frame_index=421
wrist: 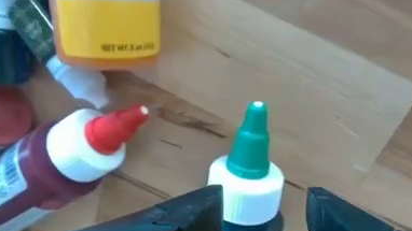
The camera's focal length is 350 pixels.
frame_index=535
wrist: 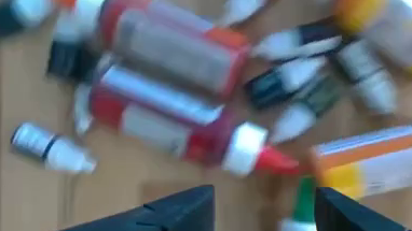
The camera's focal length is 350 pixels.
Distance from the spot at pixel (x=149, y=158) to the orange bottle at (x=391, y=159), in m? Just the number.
0.140
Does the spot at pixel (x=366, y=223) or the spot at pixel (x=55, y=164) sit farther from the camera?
spot at pixel (x=55, y=164)
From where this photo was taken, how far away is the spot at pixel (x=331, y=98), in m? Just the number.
0.205
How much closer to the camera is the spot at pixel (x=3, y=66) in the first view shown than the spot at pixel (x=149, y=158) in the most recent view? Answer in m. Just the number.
0.068
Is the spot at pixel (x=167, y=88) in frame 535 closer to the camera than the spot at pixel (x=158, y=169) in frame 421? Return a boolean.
false
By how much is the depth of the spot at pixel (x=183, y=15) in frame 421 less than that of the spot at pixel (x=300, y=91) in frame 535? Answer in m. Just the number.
0.074
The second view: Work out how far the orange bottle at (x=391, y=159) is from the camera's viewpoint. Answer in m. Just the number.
0.176
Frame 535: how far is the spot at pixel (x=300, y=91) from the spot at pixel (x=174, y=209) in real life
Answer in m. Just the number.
0.146
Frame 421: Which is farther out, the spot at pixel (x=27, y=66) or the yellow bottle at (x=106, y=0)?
spot at pixel (x=27, y=66)
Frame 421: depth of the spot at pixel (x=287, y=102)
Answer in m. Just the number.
0.129
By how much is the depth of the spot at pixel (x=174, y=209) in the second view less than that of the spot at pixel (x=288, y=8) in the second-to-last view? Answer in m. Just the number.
0.039
